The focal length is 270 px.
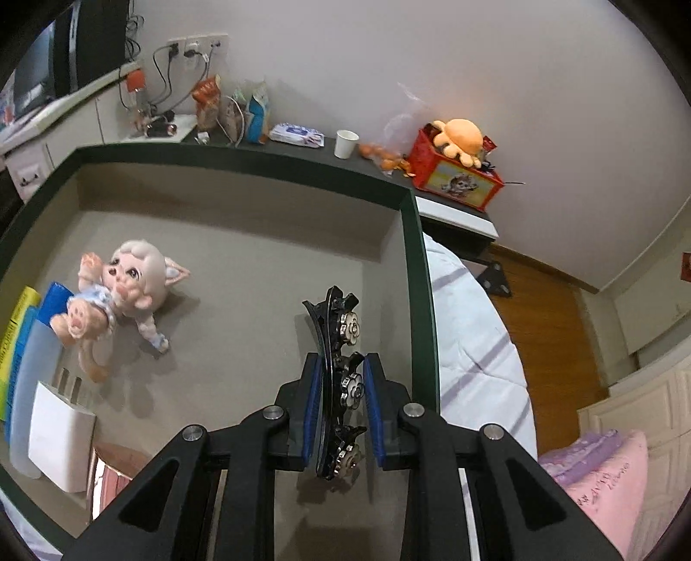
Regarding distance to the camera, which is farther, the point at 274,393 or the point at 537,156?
the point at 537,156

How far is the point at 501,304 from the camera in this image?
1.275 meters

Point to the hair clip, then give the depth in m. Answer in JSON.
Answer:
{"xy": [341, 379], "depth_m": 0.119}

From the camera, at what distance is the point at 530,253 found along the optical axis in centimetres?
146.6

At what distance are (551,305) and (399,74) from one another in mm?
1739

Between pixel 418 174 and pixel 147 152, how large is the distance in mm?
895

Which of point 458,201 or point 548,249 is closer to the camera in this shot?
point 458,201

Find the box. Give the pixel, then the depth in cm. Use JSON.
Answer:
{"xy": [417, 276], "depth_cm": 13.0}

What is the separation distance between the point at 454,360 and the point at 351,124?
3.163 feet

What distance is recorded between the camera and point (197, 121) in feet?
2.342

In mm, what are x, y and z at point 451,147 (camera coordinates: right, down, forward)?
(365, -493, 730)

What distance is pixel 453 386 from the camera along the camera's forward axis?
6.20 inches

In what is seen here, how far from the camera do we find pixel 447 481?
48 millimetres

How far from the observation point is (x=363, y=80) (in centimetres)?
69.5

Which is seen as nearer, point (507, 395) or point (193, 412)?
point (193, 412)

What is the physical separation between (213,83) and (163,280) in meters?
0.953

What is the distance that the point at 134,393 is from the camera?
105mm

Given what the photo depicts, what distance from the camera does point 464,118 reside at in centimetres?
78.3

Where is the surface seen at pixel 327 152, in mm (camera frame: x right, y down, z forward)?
(-47, -499, 830)
